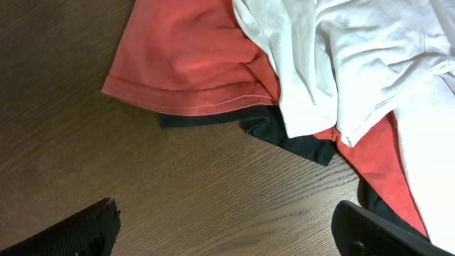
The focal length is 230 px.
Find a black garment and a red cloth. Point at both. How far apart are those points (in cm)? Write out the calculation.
Black garment: at (259, 118), depth ≈ 19.1 cm
Red cloth: at (192, 70), depth ≈ 19.6 cm
Difference across the image ≈ 7.0 cm
Depth difference = 19.6 - 19.1 = 0.5 cm
Straight-line distance = sqrt(difference across the image^2 + depth difference^2) = sqrt(7.0^2 + 0.5^2) = 7.0 cm
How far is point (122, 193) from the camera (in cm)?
21.0
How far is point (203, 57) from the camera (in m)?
0.19
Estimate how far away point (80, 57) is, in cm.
20.3
